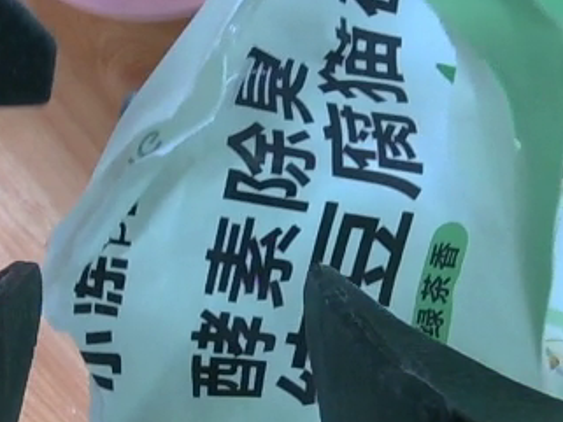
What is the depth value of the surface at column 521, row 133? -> 0.205 metres
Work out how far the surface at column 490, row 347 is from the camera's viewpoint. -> 0.202 metres
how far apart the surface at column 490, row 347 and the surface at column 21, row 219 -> 0.213 metres
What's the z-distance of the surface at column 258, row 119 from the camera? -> 0.179 metres
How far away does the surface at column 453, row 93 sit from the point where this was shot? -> 0.199 metres
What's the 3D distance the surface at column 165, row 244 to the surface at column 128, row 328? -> 0.023 metres
